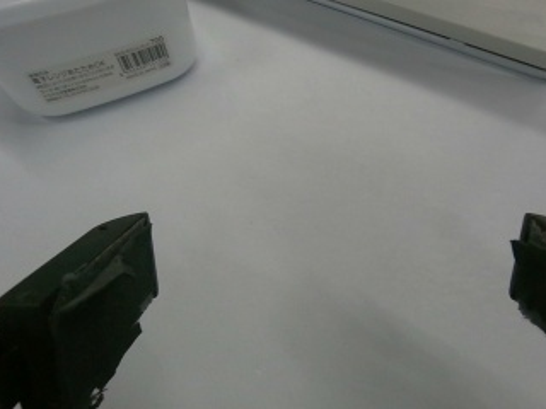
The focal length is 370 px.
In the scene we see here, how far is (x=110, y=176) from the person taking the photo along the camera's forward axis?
18.8 cm

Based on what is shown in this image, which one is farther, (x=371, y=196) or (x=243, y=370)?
(x=371, y=196)

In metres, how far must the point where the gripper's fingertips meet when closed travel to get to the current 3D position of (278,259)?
0.047

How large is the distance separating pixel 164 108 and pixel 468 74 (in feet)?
0.578

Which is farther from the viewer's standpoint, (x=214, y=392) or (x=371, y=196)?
(x=371, y=196)

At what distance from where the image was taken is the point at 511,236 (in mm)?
147

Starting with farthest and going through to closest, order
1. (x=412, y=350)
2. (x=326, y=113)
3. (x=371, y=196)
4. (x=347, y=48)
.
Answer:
(x=347, y=48) → (x=326, y=113) → (x=371, y=196) → (x=412, y=350)

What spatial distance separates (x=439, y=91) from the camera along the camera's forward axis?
202 millimetres

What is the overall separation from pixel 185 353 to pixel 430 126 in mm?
156

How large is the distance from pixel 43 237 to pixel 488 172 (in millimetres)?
204

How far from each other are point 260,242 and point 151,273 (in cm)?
7.2

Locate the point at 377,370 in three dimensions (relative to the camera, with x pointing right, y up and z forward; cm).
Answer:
(3.6, -5.7, 12.4)

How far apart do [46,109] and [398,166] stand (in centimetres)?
18.3

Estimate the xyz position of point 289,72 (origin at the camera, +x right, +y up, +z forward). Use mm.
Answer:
(10, 80, 224)

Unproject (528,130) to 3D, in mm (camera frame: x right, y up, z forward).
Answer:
(130, 38, 178)

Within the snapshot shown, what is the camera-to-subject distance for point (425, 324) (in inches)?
5.16

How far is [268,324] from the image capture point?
138 mm

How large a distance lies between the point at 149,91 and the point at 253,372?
0.171 m

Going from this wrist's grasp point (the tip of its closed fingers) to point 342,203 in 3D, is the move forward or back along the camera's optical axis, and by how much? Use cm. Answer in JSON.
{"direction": "forward", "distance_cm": 5.4}

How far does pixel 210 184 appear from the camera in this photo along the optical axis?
17.9 cm

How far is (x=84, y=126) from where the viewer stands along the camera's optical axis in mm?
211

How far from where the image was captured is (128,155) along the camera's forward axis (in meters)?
0.195

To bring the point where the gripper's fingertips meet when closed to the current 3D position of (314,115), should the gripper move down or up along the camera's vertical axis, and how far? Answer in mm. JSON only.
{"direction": "up", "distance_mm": 55}

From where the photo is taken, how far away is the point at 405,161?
17.6cm

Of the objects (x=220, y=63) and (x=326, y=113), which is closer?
(x=326, y=113)

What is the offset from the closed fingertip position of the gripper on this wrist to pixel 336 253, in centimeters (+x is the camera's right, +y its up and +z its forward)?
(1.0, -1.4, 4.0)

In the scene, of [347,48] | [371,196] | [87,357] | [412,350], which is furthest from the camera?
[347,48]
